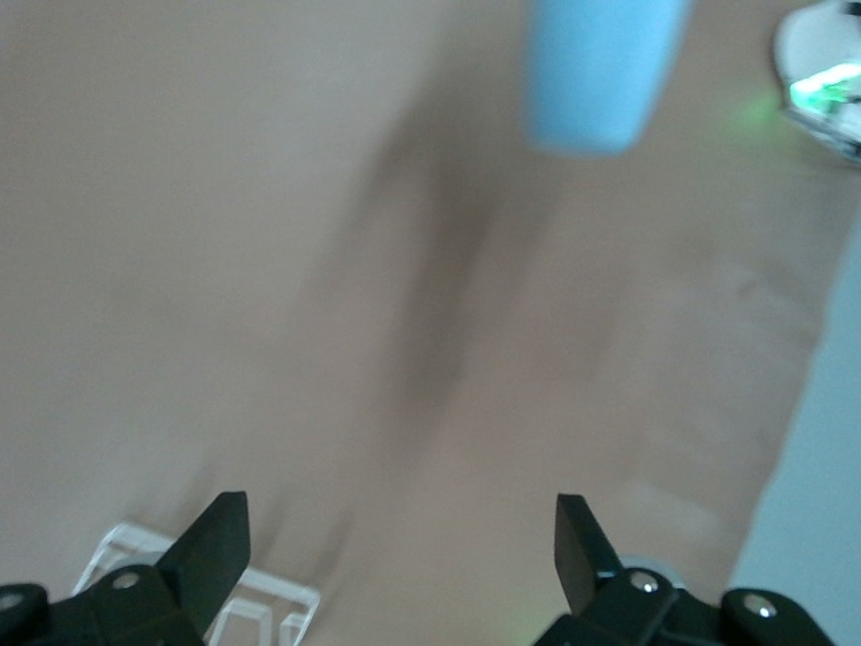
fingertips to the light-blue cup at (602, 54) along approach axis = 17 cm
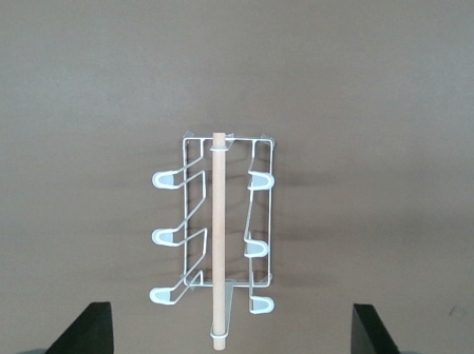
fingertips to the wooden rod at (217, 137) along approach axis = 28 cm
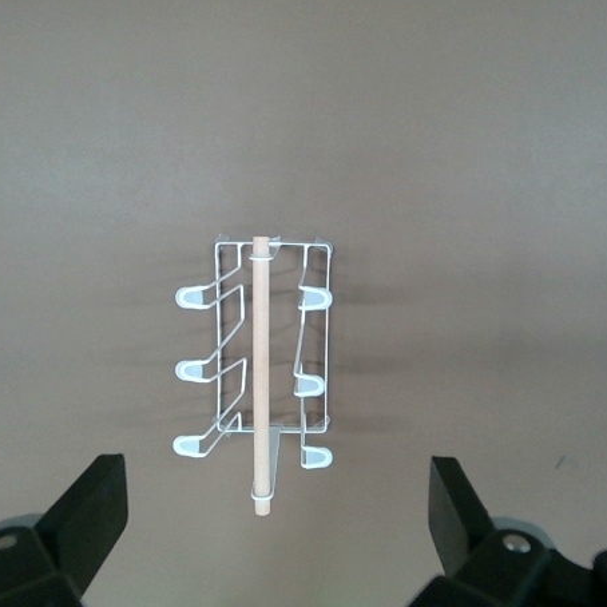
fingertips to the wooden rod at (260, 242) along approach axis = 27 cm
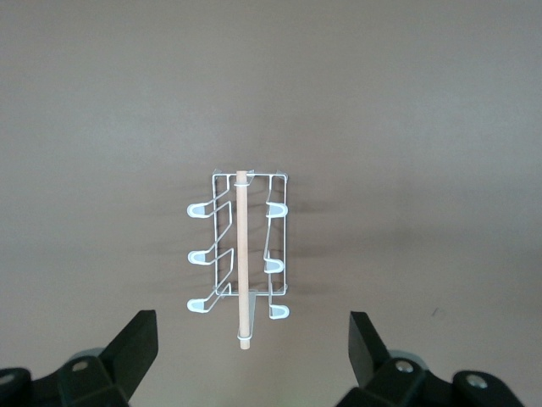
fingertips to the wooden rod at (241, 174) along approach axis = 27 cm
